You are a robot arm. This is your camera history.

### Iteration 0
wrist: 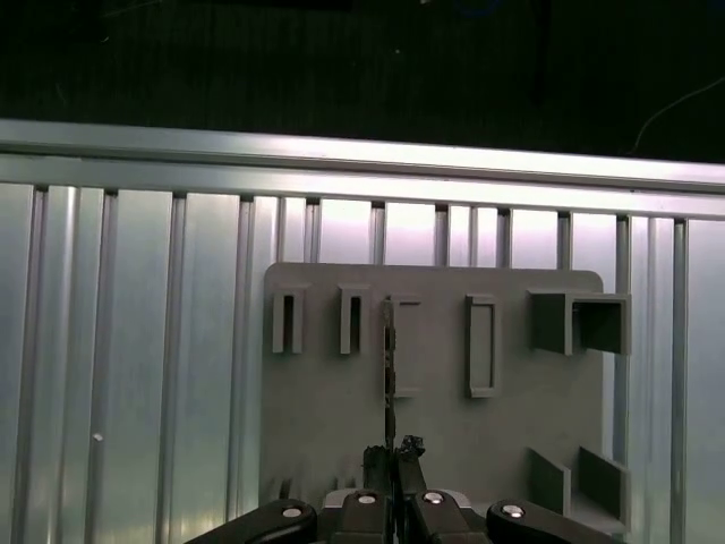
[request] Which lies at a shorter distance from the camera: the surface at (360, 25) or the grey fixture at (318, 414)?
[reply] The grey fixture at (318, 414)
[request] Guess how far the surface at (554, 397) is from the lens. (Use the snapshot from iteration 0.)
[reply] Around 10.7 in
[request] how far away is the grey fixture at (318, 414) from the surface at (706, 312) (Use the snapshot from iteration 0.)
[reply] Around 10.1 in

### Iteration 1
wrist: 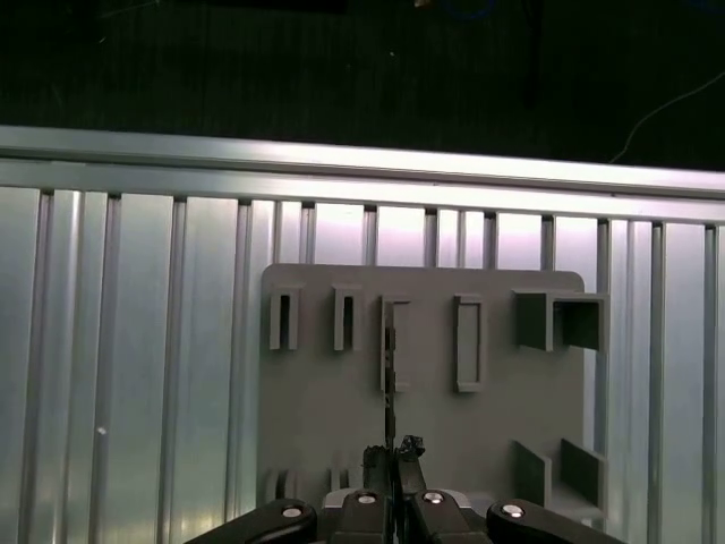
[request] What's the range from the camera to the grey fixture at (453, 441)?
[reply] Around 11.1 in
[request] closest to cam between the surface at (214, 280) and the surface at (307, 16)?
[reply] The surface at (214, 280)
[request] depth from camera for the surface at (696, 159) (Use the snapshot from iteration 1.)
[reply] Around 48.1 in

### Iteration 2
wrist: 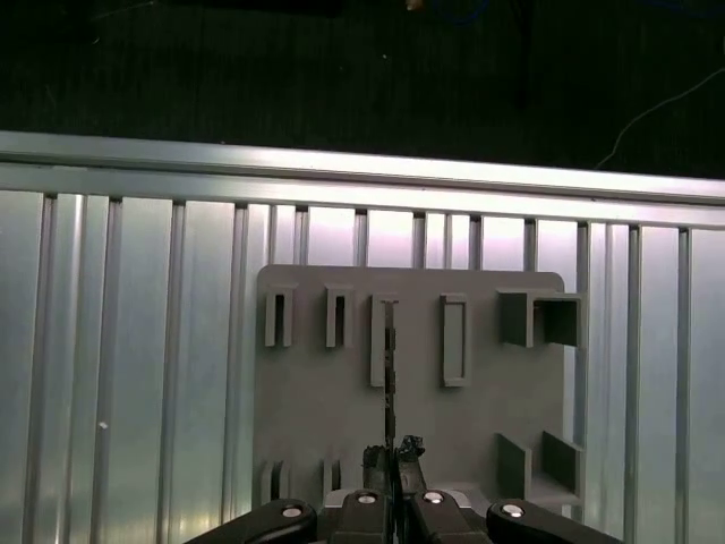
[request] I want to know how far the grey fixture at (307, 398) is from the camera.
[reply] Around 11.3 in
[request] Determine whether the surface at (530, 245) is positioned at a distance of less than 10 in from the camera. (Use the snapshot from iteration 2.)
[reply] No
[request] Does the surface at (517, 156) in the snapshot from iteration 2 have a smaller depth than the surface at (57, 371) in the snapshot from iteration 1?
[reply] No
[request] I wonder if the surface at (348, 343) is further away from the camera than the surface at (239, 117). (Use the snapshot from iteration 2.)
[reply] No
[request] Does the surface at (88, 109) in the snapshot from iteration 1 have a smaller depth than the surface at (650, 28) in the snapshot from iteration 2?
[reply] Yes
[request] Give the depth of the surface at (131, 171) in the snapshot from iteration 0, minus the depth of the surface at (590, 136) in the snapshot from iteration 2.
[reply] -37.4 in
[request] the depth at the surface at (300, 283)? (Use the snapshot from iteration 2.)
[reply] Around 11.4 in
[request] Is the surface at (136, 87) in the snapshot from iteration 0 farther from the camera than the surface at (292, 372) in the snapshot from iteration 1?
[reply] Yes
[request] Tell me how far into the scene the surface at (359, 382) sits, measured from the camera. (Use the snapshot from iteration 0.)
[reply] Around 10.4 in
